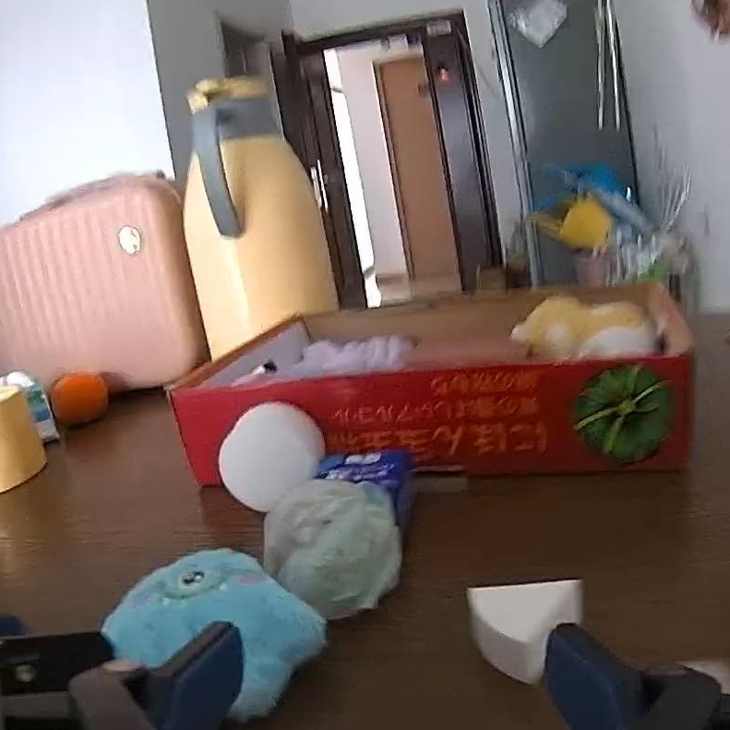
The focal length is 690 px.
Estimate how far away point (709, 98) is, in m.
1.52
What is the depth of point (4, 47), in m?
2.49
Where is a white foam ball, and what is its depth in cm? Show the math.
Pixel: (273, 446)
Edge pixels: (225, 486), (311, 419)
Apparent size = √((311 − 225)² + (486 − 419)²) = 109 px
Real size ≈ 6.5 cm
Distance from the camera = focal length × real size ÷ apparent size = 690 × 6.5 ÷ 109 = 41.1 cm
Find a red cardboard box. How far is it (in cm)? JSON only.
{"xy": [616, 412], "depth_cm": 36.9}
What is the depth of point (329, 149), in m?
4.47
